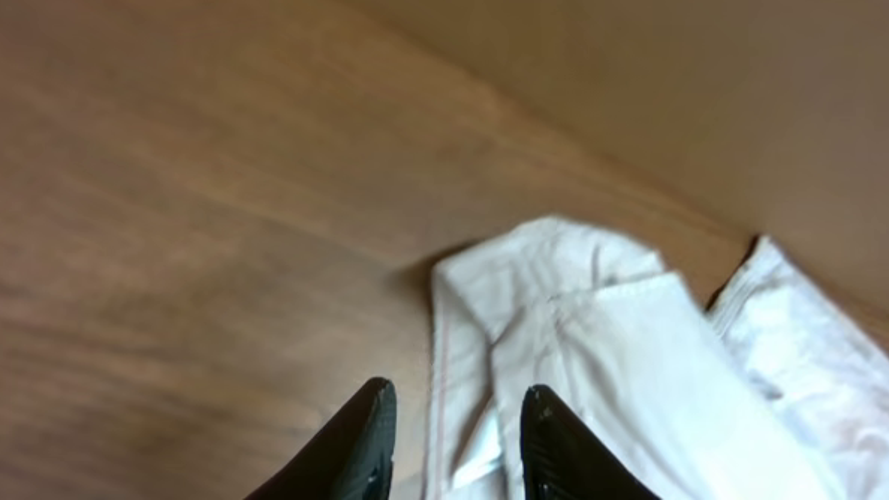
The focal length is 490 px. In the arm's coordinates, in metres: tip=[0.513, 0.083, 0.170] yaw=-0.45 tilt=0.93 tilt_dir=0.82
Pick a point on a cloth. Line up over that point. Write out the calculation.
Cloth: at (569, 315)
Going straight down, the gripper lands at: (327, 427)
Offset right in the picture ≈ 0.148 m
Offset up in the picture ≈ 0.073 m
Picture right, in the arm's axes = (cos(yaw), sin(yaw)) = (cos(-0.45), sin(-0.45)) = (0.900, -0.435)
Picture up, in the arm's axes = (-sin(yaw), cos(yaw)) = (0.435, 0.900)
Move = offset right × picture right + offset up × picture up = 0.148 × (0.900, -0.435) + 0.073 × (0.435, 0.900) = (0.165, 0.001) m
New position = tip + move = (0.513, 0.083) + (0.165, 0.001) = (0.678, 0.084) m
Distance to move = √(0.165² + 0.001²) = 0.165 m
Lined up before moving (within 0.02 m)? 0.165 ≥ 0.02, so no
